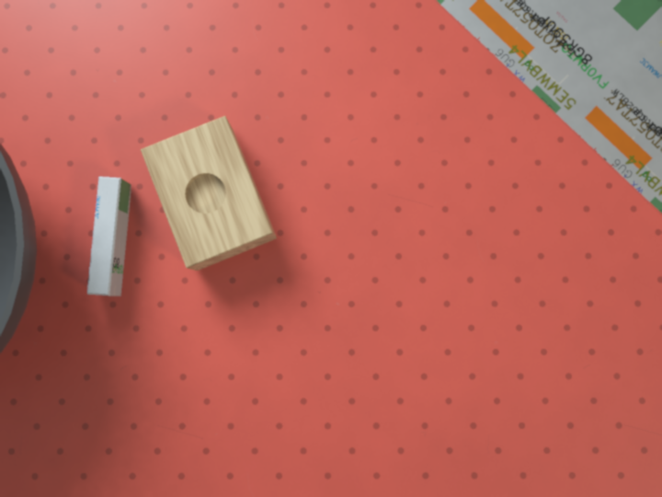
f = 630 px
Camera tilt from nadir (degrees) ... 5
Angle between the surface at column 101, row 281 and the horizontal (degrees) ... 0
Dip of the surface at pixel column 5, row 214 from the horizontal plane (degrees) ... 38
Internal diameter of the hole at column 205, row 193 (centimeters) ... 2.0
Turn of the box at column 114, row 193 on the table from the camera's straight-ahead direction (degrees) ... 4
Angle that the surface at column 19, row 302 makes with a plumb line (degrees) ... 9
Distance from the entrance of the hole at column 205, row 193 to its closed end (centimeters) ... 0.5
